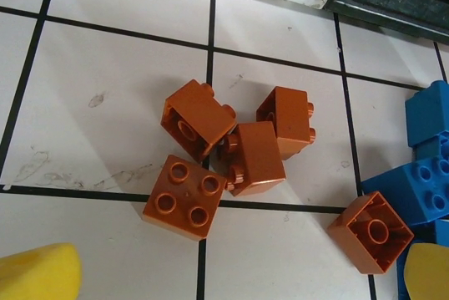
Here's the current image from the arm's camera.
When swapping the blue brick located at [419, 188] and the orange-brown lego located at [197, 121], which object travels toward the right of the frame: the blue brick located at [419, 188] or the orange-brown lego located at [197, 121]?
the orange-brown lego

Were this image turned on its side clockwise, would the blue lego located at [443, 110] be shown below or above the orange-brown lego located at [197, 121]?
below

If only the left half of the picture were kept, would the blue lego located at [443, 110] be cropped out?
yes

